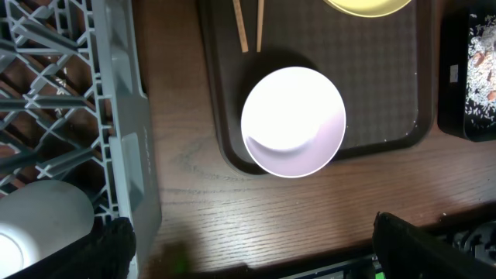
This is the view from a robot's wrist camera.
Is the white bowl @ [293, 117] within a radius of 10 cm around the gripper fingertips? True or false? false
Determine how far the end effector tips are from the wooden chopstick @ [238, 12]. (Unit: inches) 10 in
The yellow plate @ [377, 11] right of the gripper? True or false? true
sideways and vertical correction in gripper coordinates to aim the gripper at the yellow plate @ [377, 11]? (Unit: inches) 6 in right; 3 in up
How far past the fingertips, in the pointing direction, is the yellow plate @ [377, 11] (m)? 0.28 m
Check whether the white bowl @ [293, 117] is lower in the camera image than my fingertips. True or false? false
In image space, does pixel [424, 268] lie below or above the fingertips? below
